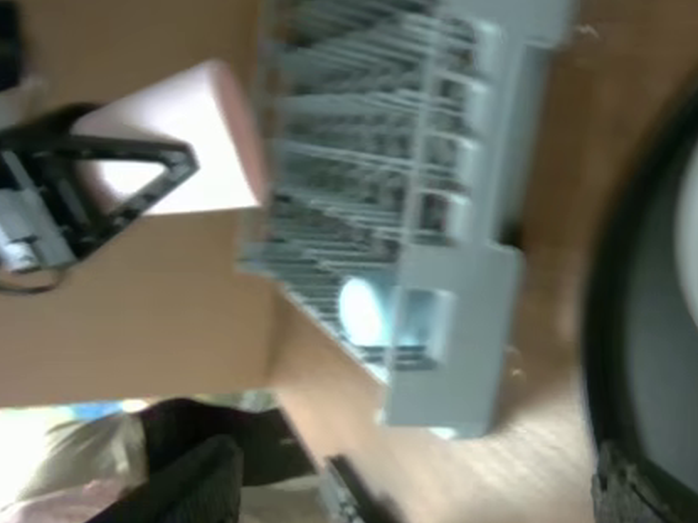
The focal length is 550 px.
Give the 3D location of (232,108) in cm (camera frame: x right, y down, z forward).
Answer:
(-5.9, -8.0, 29.5)

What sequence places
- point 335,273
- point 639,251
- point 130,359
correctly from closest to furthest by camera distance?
point 639,251 → point 335,273 → point 130,359

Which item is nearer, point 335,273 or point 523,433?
point 523,433

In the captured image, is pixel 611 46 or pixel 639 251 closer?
pixel 639 251

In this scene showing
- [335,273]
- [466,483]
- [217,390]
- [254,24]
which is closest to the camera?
[466,483]

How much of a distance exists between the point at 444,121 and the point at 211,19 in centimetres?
60.7

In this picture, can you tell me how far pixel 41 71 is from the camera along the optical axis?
0.795 metres

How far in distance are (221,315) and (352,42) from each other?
546 millimetres

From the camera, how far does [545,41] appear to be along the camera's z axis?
37.9 centimetres

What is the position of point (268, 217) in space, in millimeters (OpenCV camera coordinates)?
(-117, -65, 837)

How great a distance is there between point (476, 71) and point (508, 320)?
7.56 inches

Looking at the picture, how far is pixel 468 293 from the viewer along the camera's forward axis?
1.336 feet

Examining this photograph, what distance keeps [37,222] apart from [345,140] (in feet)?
1.408

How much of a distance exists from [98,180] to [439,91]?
0.710ft

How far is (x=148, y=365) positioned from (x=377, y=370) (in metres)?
0.533

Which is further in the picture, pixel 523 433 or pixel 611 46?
pixel 523 433

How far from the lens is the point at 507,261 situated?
16.25 inches

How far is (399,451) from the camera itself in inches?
23.02

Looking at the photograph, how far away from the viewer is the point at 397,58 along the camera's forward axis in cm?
56.6

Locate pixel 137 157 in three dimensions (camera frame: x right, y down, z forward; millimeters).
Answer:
(-104, -52, 285)

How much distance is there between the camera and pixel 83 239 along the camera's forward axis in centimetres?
29.3

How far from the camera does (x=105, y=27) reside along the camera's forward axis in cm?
80.7

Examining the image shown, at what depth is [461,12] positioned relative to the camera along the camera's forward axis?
353mm
